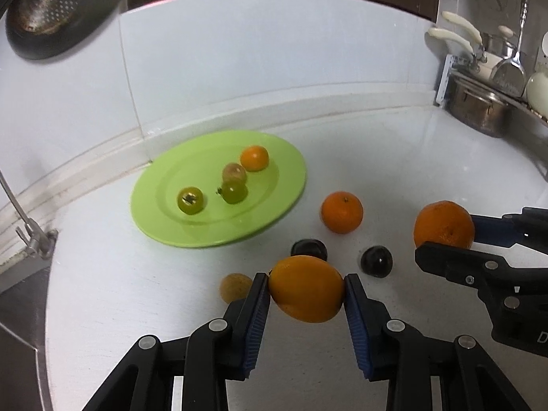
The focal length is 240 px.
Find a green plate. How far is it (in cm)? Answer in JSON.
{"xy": [197, 162], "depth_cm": 30.9}
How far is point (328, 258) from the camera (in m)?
0.217
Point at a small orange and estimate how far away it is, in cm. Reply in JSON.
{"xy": [341, 211], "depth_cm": 22.0}
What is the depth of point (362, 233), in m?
0.240
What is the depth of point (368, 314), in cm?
8.9
